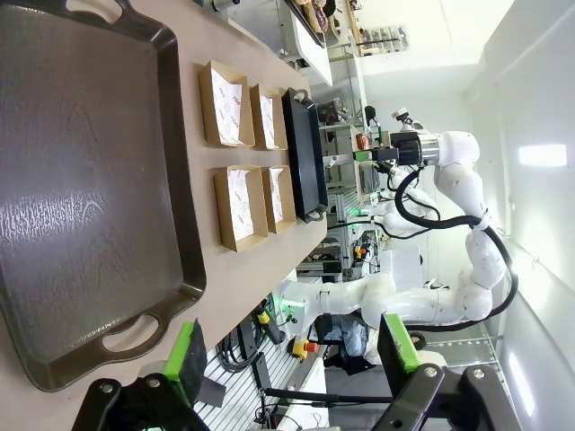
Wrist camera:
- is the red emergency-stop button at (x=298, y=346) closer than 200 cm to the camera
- yes
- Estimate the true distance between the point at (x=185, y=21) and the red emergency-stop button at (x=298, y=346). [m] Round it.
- about 1.09 m
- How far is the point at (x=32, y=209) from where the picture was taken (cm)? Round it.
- about 23 cm
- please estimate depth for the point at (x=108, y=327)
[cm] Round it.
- about 30 cm
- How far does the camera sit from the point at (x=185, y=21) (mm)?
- about 455 mm
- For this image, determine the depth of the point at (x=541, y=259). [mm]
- about 2551 mm
